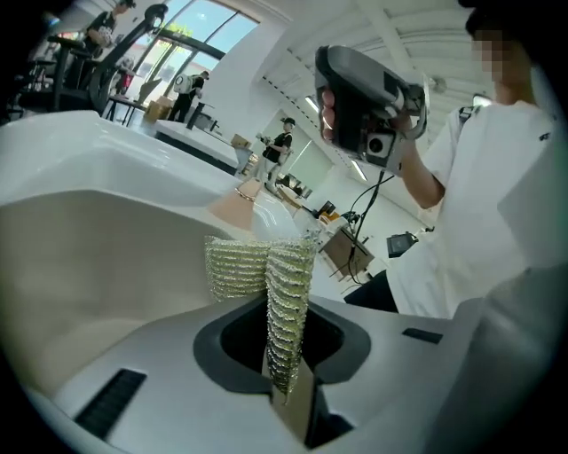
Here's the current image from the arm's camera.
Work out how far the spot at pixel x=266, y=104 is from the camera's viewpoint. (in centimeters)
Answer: 321.3 cm.
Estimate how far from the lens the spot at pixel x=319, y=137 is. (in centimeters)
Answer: 459.7 cm.
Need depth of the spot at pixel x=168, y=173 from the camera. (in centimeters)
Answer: 15.1 cm.
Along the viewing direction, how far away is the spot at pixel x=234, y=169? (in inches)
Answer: 22.5 in.
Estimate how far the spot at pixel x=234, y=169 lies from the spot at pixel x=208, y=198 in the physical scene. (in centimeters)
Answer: 45.6 cm.
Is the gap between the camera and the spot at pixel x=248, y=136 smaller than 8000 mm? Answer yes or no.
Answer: Yes.
